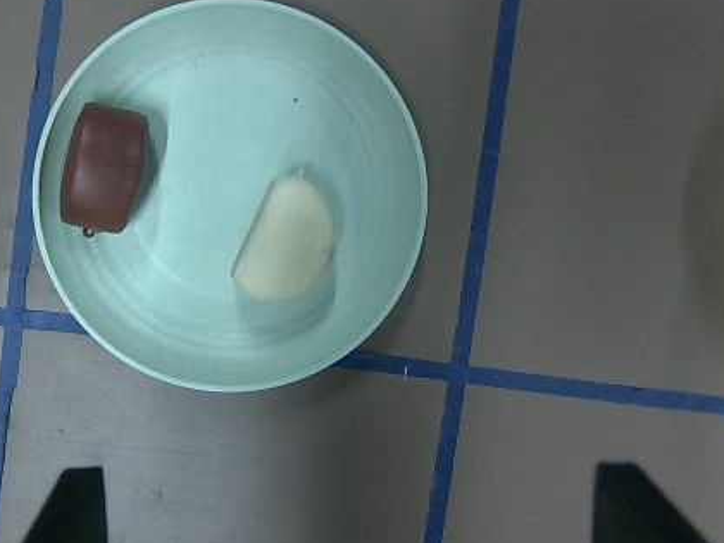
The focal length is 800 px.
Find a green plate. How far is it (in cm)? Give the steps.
Location: (252, 92)
Edge pixels: (33, 194), (426, 194)
Size in pixels = 426 - 33 = 393 px
Physical size ≈ 20.0 cm
Distance from the camera = focal length × physical size / size in pixels = 800 × 20.0 / 393 = 40.7 cm
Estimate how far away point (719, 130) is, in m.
0.439
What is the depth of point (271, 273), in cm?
39.2
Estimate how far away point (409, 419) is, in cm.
43.8
